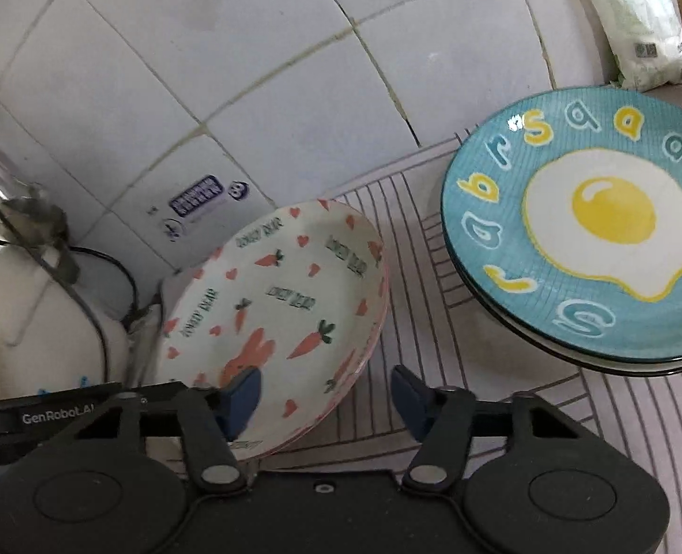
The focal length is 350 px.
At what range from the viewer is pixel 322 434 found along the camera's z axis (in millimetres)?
210

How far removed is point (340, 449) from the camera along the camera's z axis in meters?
0.198

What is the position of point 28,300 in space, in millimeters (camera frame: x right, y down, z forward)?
(-321, 19, 255)

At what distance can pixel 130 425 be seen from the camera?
0.066 meters

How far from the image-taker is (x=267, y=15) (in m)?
0.231

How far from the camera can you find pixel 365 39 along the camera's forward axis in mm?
255

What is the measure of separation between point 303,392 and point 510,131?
0.824 ft

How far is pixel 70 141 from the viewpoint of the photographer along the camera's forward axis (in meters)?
0.275

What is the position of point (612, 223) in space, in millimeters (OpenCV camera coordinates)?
(167, -35, 166)

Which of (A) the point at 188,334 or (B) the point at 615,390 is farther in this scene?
(A) the point at 188,334

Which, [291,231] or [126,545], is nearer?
[126,545]

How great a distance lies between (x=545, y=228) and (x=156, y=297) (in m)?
0.463

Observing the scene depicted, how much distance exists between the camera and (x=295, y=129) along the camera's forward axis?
1.032 feet

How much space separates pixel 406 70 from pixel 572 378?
27.9 centimetres

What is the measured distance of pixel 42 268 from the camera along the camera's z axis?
0.949 ft

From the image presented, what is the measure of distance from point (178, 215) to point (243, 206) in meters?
0.079

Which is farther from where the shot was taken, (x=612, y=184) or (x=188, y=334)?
(x=188, y=334)

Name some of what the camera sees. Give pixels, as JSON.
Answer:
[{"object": "white bag", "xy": [635, 25]}]
